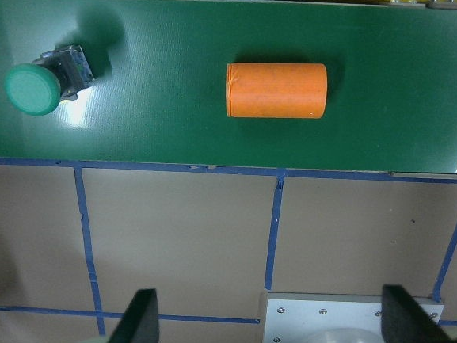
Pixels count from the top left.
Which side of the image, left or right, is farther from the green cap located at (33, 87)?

right

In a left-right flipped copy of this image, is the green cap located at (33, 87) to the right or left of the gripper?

right

